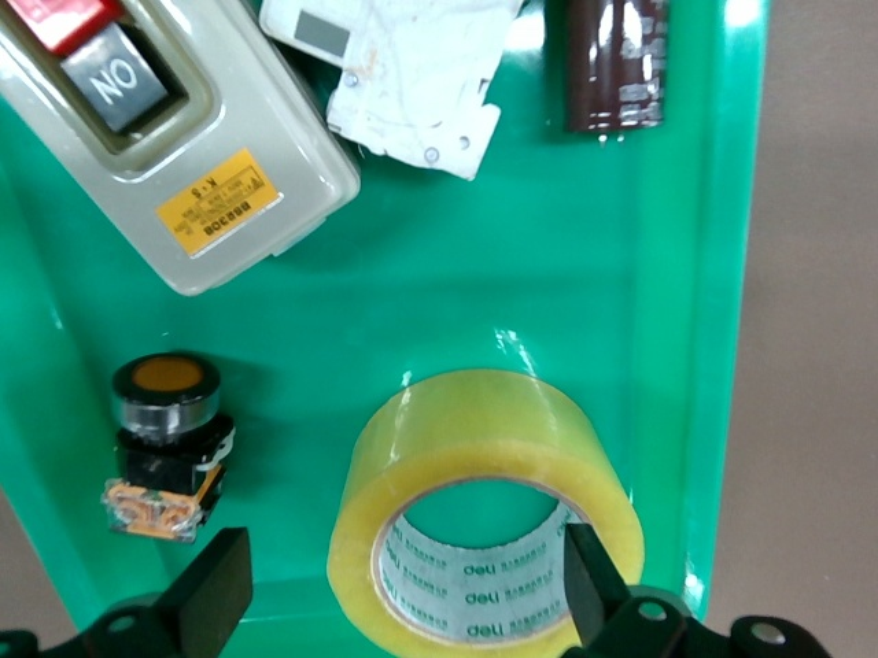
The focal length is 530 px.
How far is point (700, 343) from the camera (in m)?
0.182
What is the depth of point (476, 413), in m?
0.184
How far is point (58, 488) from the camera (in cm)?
19.6
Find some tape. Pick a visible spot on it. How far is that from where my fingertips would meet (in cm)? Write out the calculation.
Where the fingertips would meet: pixel (409, 535), depth ≈ 16.4 cm
Tape: pixel (425, 596), depth ≈ 21.5 cm
Ahead = object depth − fingertip depth = 21.5 − 16.4 = 5.1 cm
Right of the fingertips ≈ 0.3 cm
Down from the fingertips ≈ 4.5 cm
Straight-line distance = √(ahead² + right² + down²) = √(5.1² + 0.3² + 4.5²) = 6.8 cm
